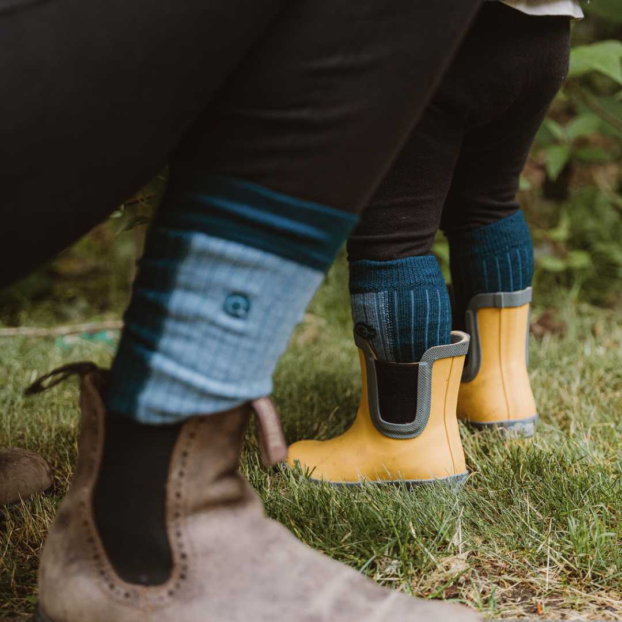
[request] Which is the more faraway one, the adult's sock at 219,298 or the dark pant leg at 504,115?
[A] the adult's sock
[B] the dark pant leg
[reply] B
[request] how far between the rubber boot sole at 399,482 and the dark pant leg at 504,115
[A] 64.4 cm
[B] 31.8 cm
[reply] B
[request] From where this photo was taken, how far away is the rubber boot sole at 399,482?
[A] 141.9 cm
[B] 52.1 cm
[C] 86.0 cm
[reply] C
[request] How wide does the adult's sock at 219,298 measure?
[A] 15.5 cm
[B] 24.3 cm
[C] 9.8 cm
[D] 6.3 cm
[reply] C
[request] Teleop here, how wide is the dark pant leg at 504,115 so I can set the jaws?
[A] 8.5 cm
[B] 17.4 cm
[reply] A
